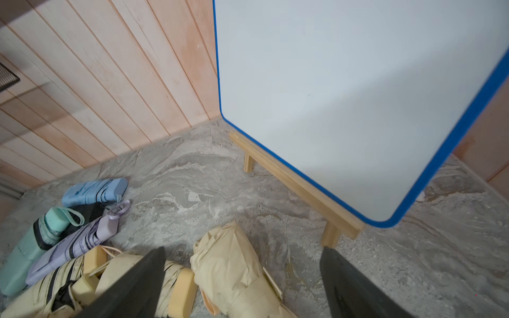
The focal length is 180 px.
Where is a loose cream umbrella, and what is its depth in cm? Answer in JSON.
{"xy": [231, 264], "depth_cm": 21.8}
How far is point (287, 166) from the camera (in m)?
0.238
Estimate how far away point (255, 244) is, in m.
0.278
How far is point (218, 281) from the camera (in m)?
0.214
